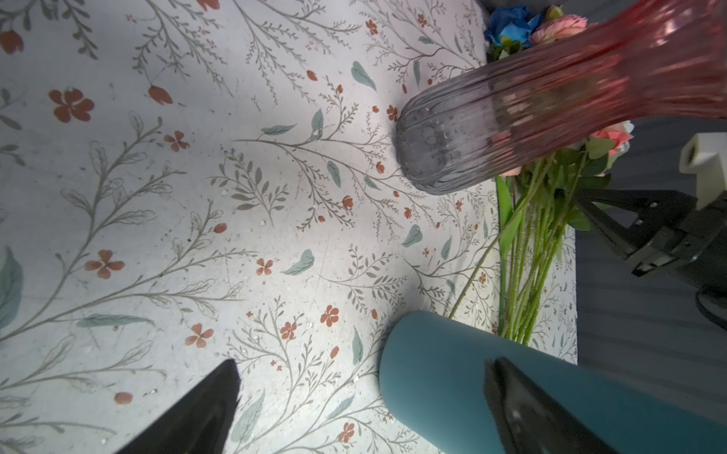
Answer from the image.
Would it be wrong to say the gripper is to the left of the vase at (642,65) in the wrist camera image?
No.

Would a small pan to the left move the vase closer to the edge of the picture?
Yes.

